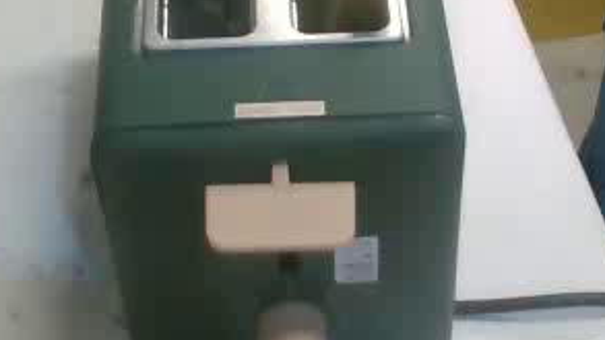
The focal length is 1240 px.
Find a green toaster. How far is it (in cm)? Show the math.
Pixel: (279, 161)
Edge pixels: (98, 77), (453, 77)
Span in the image = 453 - 98 = 355 px
Physical span ≈ 12.2 cm
Distance = focal length × physical span / span in the image = 1240 × 12.2 / 355 = 42.6 cm
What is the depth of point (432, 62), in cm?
43.4
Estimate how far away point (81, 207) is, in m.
0.593
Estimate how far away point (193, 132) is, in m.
0.415
